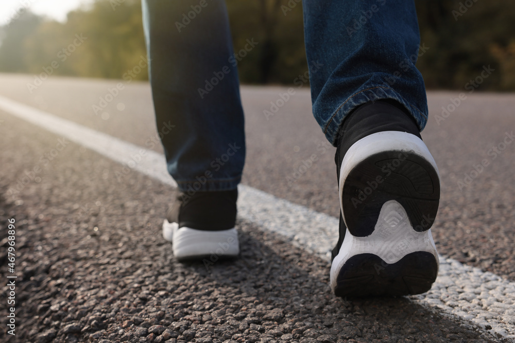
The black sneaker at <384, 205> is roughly 0.113 m across.
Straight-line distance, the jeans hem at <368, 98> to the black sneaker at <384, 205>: 0.128 m.
